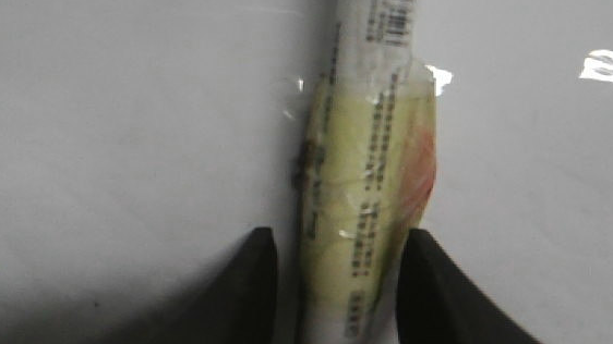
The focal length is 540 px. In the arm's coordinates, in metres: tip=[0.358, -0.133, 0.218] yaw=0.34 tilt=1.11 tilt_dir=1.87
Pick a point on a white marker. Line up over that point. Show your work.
White marker: at (367, 148)
Where the gripper would land: (338, 267)
Gap right in the image ≈ 0.002 m
Gap up in the image ≈ 0.009 m
Image right, in the arm's axes = (cos(yaw), sin(yaw)) = (cos(0.34), sin(0.34)) = (0.943, 0.333)
Image up, in the arm's axes = (-sin(yaw), cos(yaw)) = (-0.333, 0.943)
Move = gap right · image right + gap up · image up = 0.002 · (0.943, 0.333) + 0.009 · (-0.333, 0.943) = (-0.001, 0.009) m
Goal = tip + move = (0.358, -0.133) + (-0.001, 0.009) = (0.357, -0.124) m
Distance to move = √((-0.001)² + 0.009²) = 0.009 m
Already lined up (within 0.02 m)? 0.009 < 0.02, so yes
